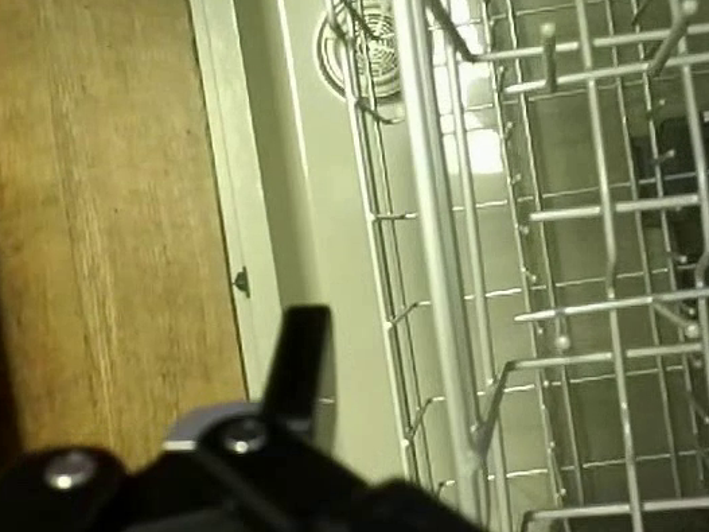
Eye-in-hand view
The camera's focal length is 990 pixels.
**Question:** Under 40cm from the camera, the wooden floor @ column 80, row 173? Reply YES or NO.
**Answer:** NO

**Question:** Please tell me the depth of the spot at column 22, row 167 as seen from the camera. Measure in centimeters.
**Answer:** 98.8cm

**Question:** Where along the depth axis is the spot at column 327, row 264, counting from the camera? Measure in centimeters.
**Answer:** 74.3cm

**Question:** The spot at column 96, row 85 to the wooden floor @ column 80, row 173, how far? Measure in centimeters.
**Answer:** 8.6cm

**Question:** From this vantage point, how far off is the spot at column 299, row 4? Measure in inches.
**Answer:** 29.1in

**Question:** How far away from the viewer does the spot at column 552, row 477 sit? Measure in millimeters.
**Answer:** 704mm

